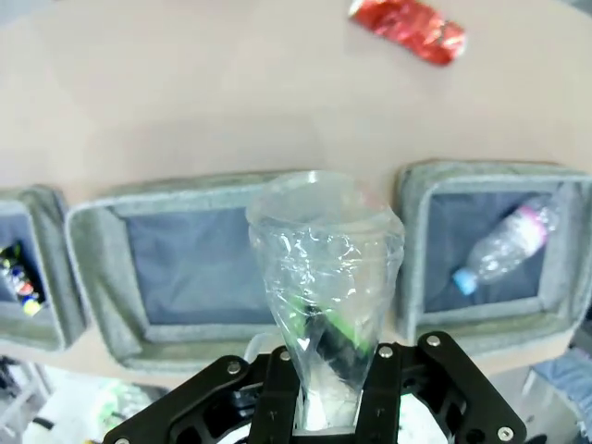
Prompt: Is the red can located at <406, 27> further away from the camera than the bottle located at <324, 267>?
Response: Yes.

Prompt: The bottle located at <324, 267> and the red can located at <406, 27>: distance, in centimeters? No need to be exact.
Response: Approximately 33 centimeters.

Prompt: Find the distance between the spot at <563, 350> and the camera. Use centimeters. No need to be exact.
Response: Approximately 46 centimeters.

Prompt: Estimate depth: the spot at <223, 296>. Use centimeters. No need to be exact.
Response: Approximately 41 centimeters.

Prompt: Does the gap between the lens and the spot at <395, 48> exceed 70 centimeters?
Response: No.

